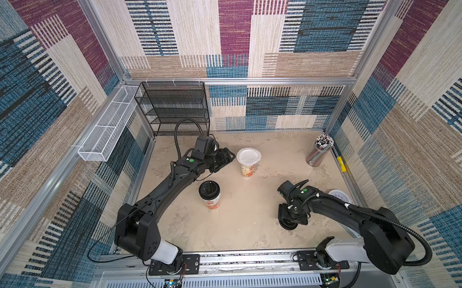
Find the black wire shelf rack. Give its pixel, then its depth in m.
(166, 104), 1.103 m
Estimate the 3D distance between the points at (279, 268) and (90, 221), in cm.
78.5
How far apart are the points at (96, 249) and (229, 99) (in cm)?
95.7
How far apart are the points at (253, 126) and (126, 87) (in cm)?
76.7
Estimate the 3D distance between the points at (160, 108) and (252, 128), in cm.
60.4
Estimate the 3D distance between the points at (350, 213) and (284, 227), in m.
0.402
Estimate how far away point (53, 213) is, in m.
0.579
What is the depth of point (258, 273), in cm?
73.2
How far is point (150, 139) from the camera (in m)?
1.262
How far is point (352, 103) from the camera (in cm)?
101.0
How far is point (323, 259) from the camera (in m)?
0.655
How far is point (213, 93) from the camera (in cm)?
104.8
